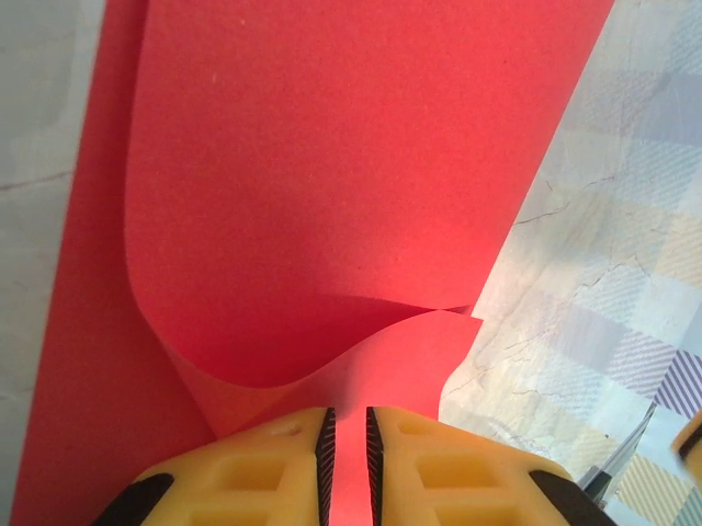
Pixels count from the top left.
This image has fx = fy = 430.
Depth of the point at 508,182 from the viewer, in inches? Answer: 4.2 inches.
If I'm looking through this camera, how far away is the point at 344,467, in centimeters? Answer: 10.4 centimeters.
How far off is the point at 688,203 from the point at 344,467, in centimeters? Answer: 27.6 centimeters.
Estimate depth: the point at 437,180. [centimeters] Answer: 8.7 centimeters.
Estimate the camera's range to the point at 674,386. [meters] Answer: 0.597 meters.
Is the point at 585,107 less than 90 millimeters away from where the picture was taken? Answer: No.
